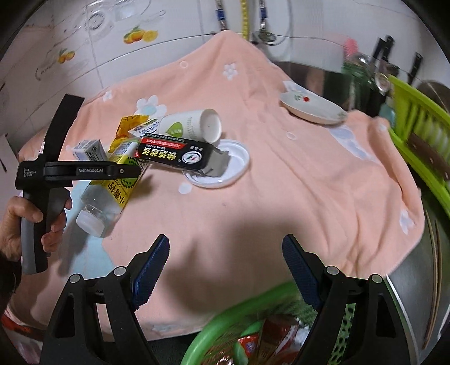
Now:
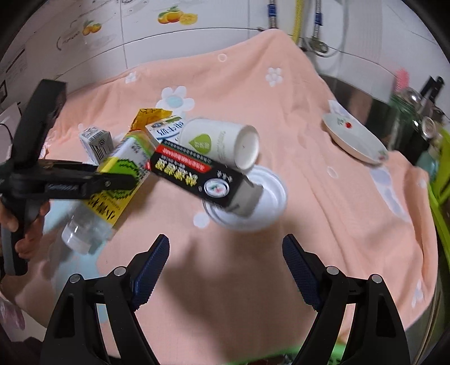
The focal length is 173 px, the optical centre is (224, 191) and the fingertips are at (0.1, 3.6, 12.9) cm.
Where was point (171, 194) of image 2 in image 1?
[160, 174]
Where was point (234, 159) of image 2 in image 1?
[203, 136]
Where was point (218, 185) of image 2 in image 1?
[192, 155]
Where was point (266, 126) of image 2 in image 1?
[229, 113]
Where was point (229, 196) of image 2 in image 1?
[203, 162]
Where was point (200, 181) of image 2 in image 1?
[179, 155]
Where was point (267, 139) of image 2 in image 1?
[231, 122]
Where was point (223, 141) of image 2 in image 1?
[191, 123]
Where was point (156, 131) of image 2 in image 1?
[138, 132]
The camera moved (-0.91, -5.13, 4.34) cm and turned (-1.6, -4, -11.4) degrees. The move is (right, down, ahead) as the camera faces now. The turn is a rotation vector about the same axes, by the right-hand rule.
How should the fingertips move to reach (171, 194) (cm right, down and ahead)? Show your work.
Same point in image 1: (160, 174)
Lens distortion: small
With the camera's turn undone = (160, 174) rotated by (1.6, 4, 11.4) degrees = (178, 159)
Shift in y = 159 - 194 = -35 px
Pixels from centre = 159 - 191 = -32 px
Depth = (focal length · move down - pixels from centre · move ahead) / shift = (173 · (-5.13) - (-32) · 4.34) / (-35) = (-887.49 - (-138.88)) / (-35) = -748.61 / (-35) = 21.4 cm
Right of the camera = (x - centre x) · depth / focal length = (171 - 224) · 21.4 / 173 = -6.6 cm
Down from the camera = (y - centre y) · depth / focal length = (194 - 191) · 21.4 / 173 = 0.4 cm
From the fingertips = (right, down, depth) - fingertips = (-6.6, 0.4, 21.4) - (0.1, 3.6, 12.9) = (-6.7, -3.2, 8.5) cm
Between the fingers? no
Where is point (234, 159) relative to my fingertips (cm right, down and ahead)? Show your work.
Same point in image 1: (203, 136)
Lens distortion: too large to triangulate
Depth ≈ 18.2 cm
Right of the camera = (x - centre x) · depth / focal length = (234 - 224) · 18.2 / 173 = 1.1 cm
Down from the camera = (y - centre y) · depth / focal length = (159 - 191) · 18.2 / 173 = -3.4 cm
From the fingertips = (right, down, depth) - fingertips = (1.1, -3.4, 18.2) - (0.1, 3.6, 12.9) = (1.0, -7.0, 5.3) cm
Between the fingers? no
